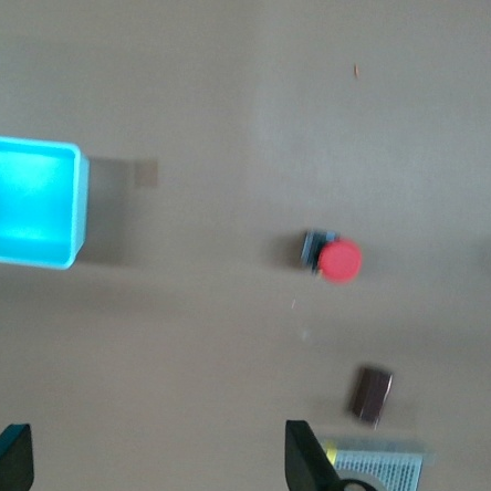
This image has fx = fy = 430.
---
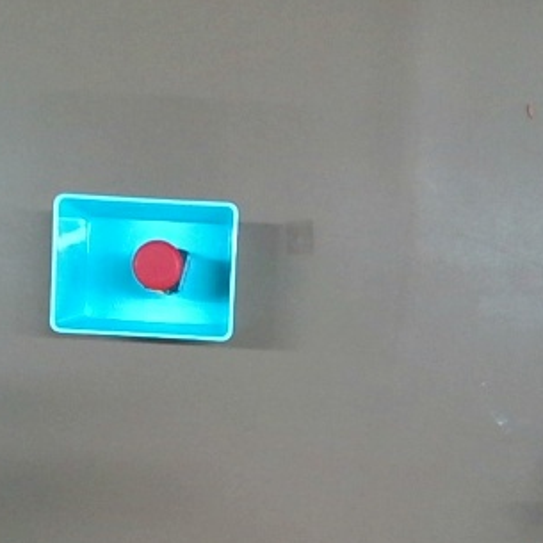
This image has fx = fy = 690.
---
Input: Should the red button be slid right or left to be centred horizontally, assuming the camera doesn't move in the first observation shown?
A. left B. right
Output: A
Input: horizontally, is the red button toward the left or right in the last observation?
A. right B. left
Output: B
